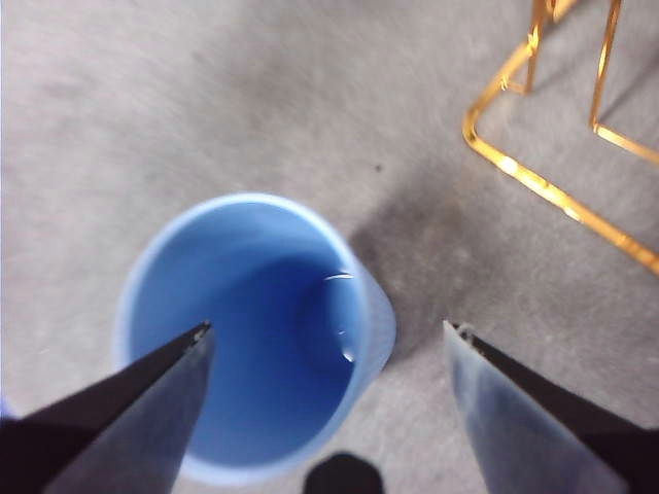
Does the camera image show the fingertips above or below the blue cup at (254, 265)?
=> below
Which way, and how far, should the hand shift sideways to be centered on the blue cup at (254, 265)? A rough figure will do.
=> 4 cm left
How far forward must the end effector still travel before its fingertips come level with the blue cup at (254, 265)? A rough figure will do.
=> 7 cm
